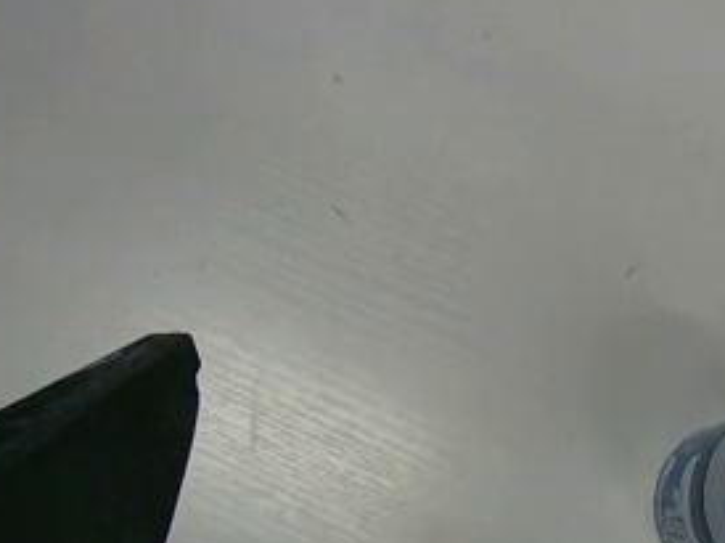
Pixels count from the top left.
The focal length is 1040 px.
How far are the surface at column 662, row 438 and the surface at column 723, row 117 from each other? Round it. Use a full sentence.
The surface at column 662, row 438 and the surface at column 723, row 117 sit about 0.14 meters from each other.
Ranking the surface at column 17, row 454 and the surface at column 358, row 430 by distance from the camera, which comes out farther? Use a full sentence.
Of the surface at column 17, row 454 and the surface at column 358, row 430, the one farther from the camera is the surface at column 358, row 430.
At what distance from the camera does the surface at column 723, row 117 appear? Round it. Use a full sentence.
The photo places the surface at column 723, row 117 at a depth of 0.42 meters.
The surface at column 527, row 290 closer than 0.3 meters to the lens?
No.
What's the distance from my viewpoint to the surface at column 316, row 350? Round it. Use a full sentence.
From the viewpoint of this photo, the surface at column 316, row 350 is 0.39 meters away.
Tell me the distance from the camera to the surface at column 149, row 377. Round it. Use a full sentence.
The surface at column 149, row 377 appears at a camera distance of 0.14 meters.
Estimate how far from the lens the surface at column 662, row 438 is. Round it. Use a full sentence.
The camera's distance to the surface at column 662, row 438 comes out to 0.39 meters.
